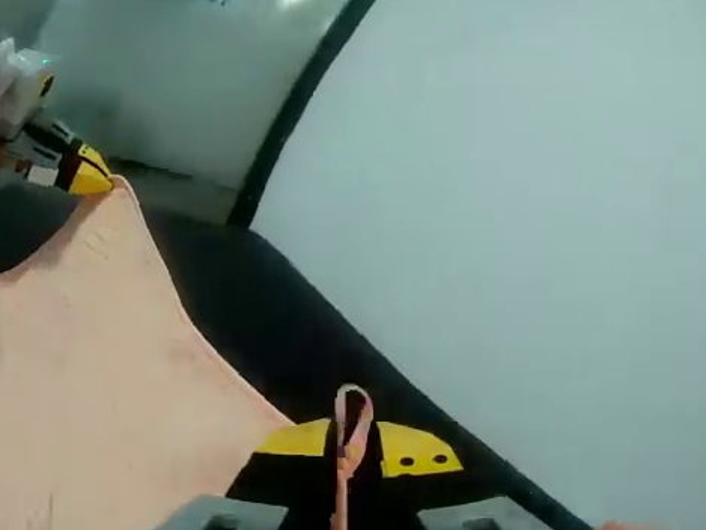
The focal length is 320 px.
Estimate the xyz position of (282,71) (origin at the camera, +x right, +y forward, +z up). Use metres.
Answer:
(-0.191, 0.726, 0.520)

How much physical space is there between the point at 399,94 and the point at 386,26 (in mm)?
263

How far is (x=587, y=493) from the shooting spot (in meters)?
0.262

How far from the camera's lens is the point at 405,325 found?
0.512 m

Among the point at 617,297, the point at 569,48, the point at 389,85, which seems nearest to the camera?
the point at 617,297

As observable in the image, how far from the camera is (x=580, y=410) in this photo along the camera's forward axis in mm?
306

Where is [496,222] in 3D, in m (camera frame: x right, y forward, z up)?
(0.208, 0.429, 0.064)

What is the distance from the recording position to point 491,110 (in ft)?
1.466

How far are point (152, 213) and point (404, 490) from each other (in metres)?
0.712

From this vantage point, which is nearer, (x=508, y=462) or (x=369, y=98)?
(x=508, y=462)

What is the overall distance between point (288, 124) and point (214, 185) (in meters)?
0.261

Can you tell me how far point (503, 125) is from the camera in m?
0.432

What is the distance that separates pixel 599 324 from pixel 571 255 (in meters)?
0.100

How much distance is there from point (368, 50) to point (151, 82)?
52.7 cm

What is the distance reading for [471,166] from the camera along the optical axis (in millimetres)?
464

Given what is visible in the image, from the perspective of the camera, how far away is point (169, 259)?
1.508ft

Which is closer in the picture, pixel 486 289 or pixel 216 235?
pixel 486 289

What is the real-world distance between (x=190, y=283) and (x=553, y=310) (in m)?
0.515

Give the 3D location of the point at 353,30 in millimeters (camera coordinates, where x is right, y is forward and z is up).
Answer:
(-4, 712, 653)

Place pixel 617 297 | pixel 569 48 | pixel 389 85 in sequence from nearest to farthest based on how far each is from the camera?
pixel 617 297, pixel 569 48, pixel 389 85

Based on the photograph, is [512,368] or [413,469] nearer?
[413,469]

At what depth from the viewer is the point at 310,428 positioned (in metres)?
0.100

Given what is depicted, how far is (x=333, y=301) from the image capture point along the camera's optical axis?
0.628 m
